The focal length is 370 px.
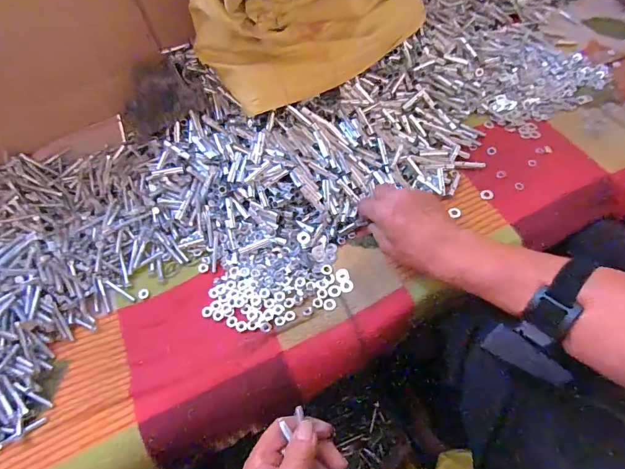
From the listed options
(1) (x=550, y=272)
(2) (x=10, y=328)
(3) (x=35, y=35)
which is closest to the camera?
(1) (x=550, y=272)

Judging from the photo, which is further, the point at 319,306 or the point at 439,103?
the point at 439,103

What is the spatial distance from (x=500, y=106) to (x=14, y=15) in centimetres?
71.2

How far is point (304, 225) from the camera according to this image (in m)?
0.52

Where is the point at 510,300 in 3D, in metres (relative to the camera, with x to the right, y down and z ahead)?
(0.189, 0.063, 0.360)

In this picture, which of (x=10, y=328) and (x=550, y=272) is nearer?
(x=550, y=272)

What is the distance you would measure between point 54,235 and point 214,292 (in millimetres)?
243

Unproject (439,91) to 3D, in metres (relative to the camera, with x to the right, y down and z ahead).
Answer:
(0.205, -0.232, 0.611)

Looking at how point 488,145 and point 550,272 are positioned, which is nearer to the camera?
point 550,272

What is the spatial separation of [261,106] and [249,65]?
0.176 ft

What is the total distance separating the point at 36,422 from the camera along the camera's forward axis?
421 millimetres

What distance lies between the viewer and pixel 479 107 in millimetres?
621

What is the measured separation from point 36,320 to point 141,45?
40.2cm

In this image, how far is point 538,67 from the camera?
0.66 metres

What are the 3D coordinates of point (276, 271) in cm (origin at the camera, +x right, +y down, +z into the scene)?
(-4.8, 4.9, 49.8)

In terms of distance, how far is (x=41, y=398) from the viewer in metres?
0.44

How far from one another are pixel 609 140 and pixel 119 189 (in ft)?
2.49

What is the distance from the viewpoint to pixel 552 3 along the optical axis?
74.8 cm

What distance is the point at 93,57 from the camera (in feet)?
1.78

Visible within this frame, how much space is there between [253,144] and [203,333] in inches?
10.31

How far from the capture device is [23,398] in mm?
429

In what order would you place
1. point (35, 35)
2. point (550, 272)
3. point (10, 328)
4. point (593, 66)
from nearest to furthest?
point (550, 272), point (10, 328), point (35, 35), point (593, 66)

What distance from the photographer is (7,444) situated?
40.8cm
